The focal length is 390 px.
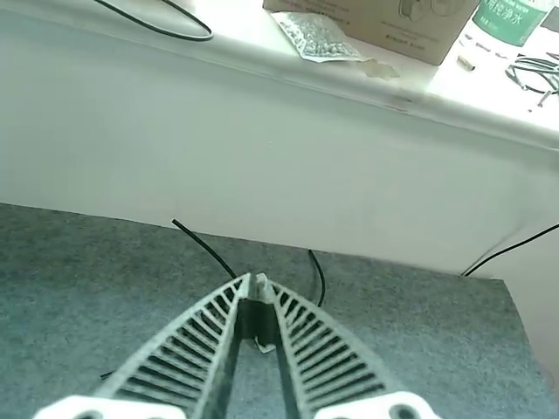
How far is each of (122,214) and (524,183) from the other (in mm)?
481

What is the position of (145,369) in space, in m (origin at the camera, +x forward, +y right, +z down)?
(0.088, -0.032, 0.035)

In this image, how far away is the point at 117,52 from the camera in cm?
32.9

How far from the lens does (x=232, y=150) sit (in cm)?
41.2

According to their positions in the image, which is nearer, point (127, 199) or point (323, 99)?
point (323, 99)

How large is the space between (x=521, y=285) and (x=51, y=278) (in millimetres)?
651

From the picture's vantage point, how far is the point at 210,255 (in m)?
0.486

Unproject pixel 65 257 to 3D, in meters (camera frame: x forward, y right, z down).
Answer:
(0.429, -0.244, 0.051)

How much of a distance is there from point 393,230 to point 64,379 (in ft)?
1.303

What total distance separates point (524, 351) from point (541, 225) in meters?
0.169

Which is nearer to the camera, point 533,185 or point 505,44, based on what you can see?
point 505,44

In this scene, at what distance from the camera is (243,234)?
1.680 ft

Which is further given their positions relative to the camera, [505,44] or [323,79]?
[505,44]

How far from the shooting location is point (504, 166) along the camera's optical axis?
44.6 centimetres

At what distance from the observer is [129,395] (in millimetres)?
81

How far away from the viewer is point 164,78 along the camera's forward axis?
0.348 metres

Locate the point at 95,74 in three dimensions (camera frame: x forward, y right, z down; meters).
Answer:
(0.344, -0.169, -0.118)

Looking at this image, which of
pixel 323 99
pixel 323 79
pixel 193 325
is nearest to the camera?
pixel 193 325

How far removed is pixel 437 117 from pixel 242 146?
193 millimetres

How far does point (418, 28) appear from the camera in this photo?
36.5 cm

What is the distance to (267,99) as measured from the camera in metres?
0.369

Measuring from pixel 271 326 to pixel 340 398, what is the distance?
1.50 inches

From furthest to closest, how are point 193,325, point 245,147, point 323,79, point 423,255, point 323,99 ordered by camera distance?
point 423,255 → point 245,147 → point 323,99 → point 323,79 → point 193,325
